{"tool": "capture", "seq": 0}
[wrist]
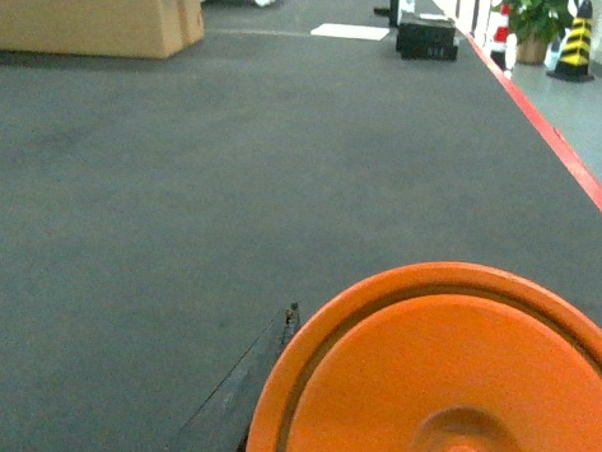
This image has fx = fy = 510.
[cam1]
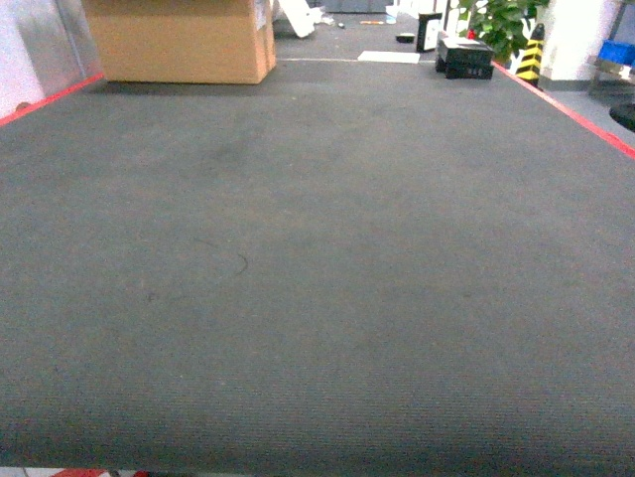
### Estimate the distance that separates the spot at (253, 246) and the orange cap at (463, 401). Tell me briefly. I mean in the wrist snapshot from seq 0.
47.8 cm

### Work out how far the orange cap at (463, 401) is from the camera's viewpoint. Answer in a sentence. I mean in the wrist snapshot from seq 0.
I'd estimate 6.4 cm.

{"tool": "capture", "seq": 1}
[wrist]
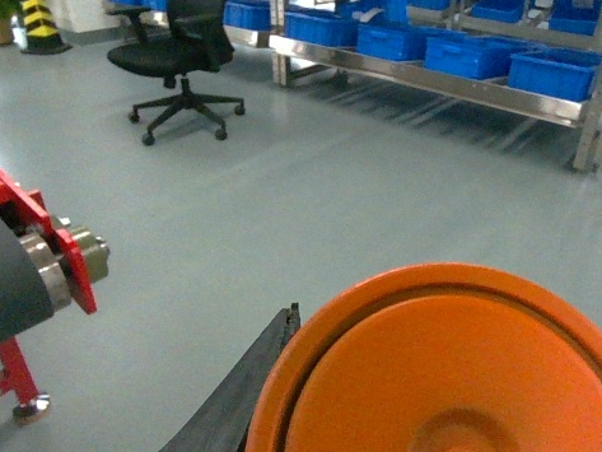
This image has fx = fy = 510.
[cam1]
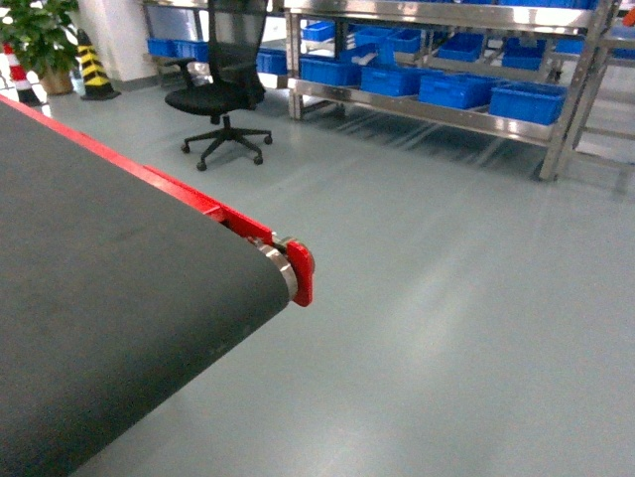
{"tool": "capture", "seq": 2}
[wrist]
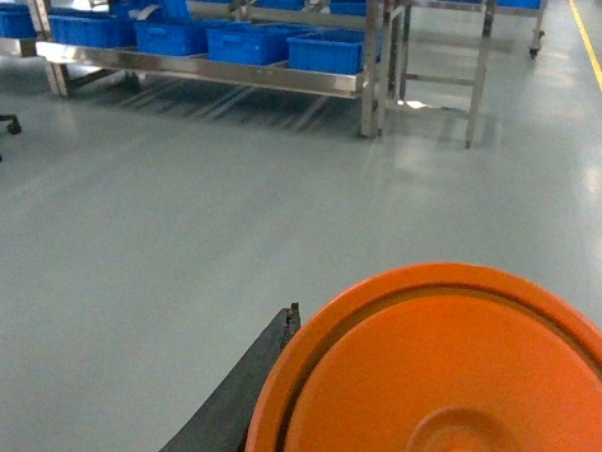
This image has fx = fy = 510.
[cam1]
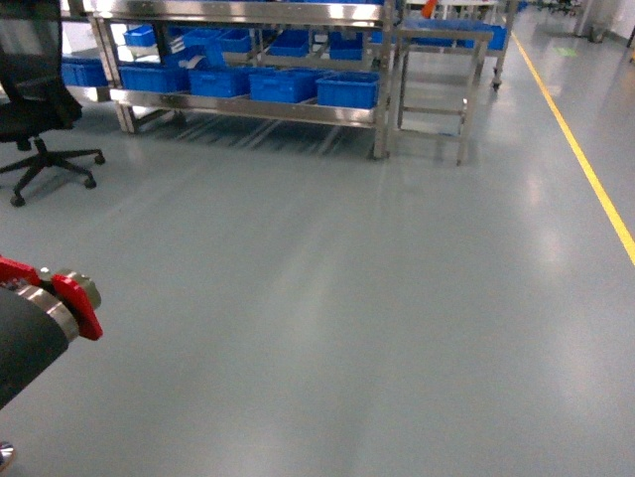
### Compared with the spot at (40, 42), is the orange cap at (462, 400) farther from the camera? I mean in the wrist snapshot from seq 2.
no

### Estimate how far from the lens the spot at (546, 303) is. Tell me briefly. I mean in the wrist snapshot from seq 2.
6.6 cm from the camera.

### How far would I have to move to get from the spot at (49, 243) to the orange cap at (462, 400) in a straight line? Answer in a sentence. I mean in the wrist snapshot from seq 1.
It comes to 58.5 cm.

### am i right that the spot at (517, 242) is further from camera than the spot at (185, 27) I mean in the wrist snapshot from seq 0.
no

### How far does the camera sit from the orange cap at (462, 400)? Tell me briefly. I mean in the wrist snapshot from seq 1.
Approximately 6.5 cm.

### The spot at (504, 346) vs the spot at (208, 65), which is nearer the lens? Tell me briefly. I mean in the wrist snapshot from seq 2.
Going with the spot at (504, 346).

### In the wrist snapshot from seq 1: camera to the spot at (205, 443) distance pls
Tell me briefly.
Somewhere near 6.6 cm.

